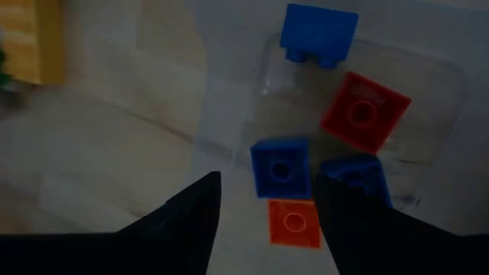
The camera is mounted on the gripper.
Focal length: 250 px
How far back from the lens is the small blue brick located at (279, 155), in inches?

5.5 inches.

